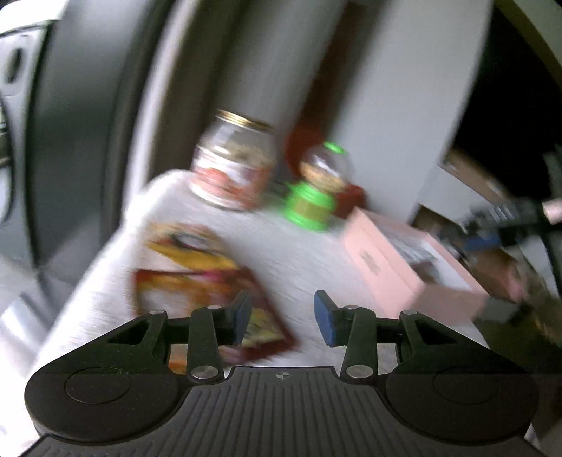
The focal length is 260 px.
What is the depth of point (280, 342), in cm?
20.7
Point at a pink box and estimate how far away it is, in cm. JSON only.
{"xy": [451, 302], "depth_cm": 29.7}
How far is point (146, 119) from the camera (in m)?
0.485
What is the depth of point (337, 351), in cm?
22.5
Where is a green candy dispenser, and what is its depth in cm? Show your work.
Position in the image: (325, 167)
Edge pixels: (299, 225), (337, 144)
Span in pixels = √((337 - 299)² + (225 - 144)²) = 89 px
Actual span ≈ 15.2 cm
Distance from the camera = focal length · actual span / span in pixels = 260 · 15.2 / 89 = 44.4 cm
